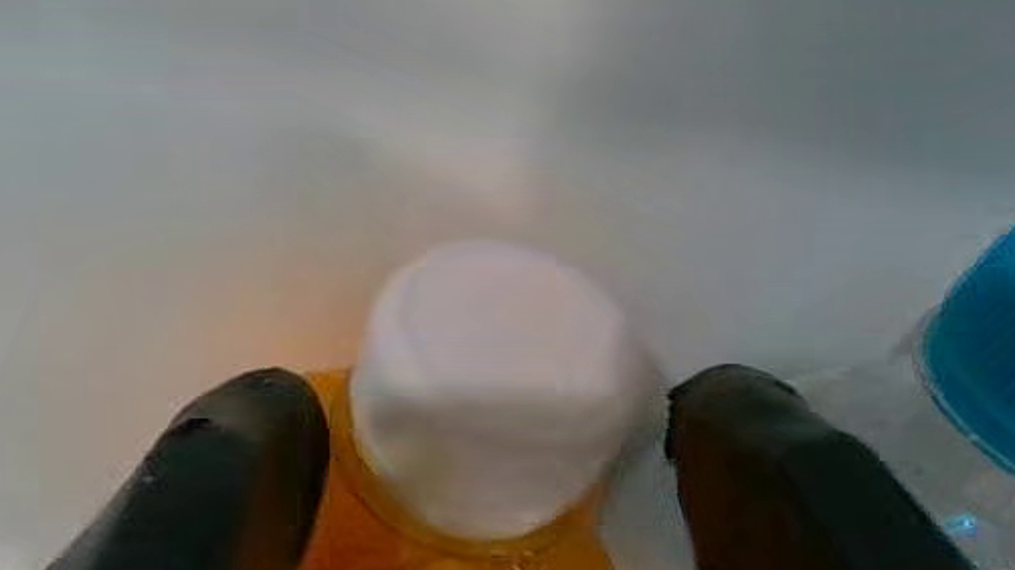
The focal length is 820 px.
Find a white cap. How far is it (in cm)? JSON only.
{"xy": [500, 385], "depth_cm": 9.2}
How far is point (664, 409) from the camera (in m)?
0.099
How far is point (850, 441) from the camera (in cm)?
7.7
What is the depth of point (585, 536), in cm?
9.6
